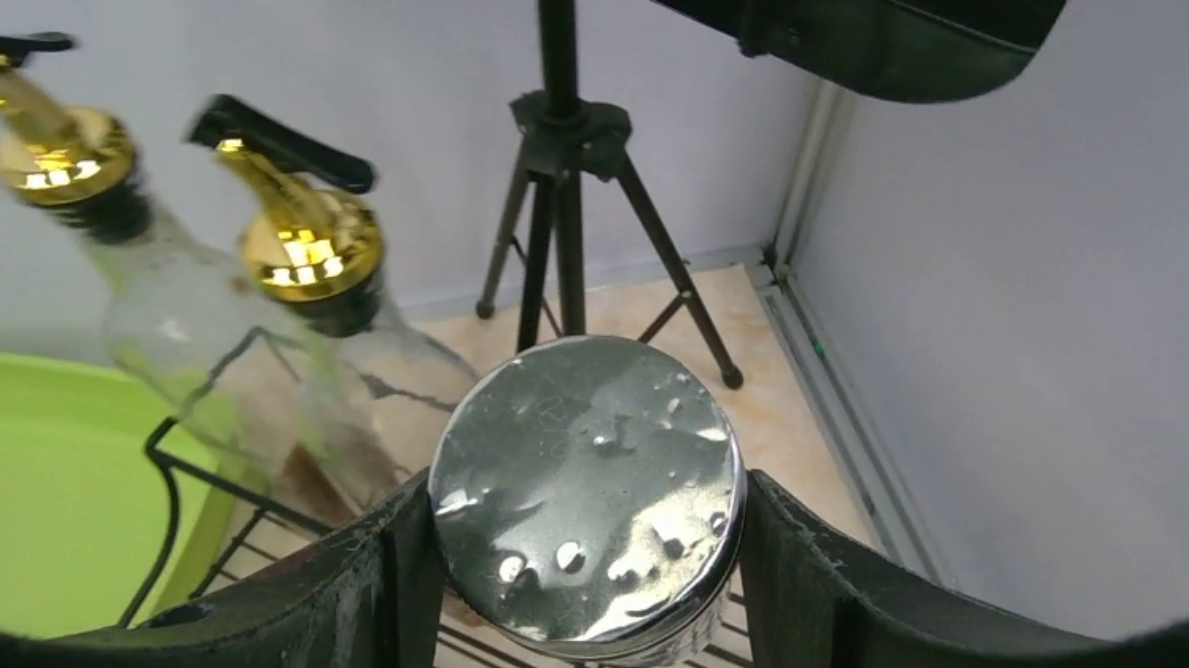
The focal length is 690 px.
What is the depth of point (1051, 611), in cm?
46.4
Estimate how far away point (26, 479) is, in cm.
56.9
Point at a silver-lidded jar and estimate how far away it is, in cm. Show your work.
Pixel: (588, 473)
Edge pixels: (570, 658), (601, 335)
Size in pixels = √((601 − 570)² + (658 − 335)²) = 324 px
Real size ≈ 6.0 cm
Distance = focal length × real size / size in pixels = 690 × 6.0 / 324 = 12.8 cm
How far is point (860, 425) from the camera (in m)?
0.649
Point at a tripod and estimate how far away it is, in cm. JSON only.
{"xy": [573, 131], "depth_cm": 35.8}
